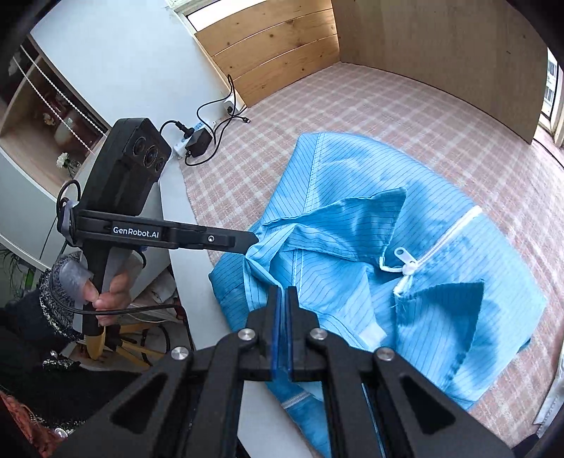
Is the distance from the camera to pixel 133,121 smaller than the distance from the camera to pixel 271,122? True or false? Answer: True
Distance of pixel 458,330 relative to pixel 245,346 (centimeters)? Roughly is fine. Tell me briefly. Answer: About 14 centimeters apart.
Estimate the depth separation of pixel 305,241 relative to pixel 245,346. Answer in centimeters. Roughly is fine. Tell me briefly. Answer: by 10 centimeters
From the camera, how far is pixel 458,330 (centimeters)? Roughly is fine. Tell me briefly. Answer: 10 centimeters.
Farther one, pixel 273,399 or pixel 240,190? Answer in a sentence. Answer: Pixel 240,190 is deeper.
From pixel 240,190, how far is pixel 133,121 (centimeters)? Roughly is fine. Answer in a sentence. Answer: That's roughly 21 centimeters.
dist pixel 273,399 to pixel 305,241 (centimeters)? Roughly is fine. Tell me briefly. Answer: About 16 centimeters.
